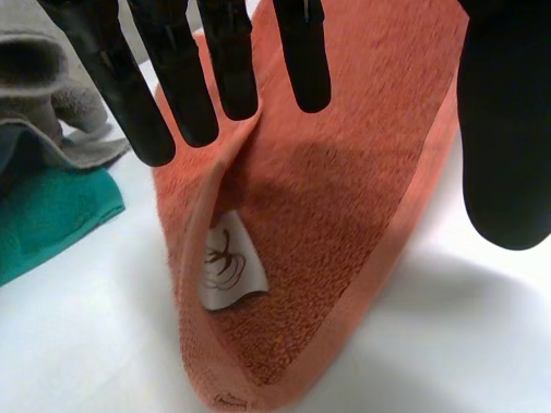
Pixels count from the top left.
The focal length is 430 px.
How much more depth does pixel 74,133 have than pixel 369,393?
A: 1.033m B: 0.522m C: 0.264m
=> C
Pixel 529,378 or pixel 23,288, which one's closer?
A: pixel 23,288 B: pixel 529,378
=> B
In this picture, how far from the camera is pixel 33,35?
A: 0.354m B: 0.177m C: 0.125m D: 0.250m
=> D
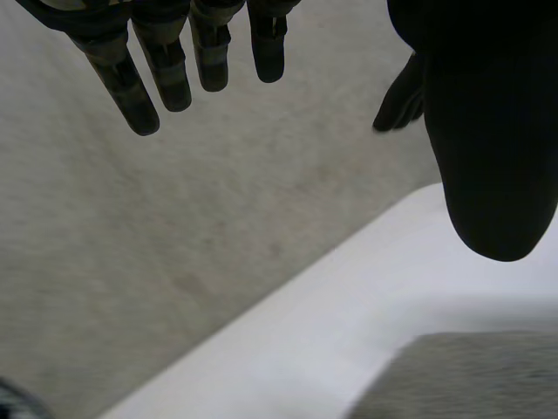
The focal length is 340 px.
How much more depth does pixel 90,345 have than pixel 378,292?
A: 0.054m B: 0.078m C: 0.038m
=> B
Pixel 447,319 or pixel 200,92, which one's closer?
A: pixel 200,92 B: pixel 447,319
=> B
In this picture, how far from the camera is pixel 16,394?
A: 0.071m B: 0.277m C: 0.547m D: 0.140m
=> B
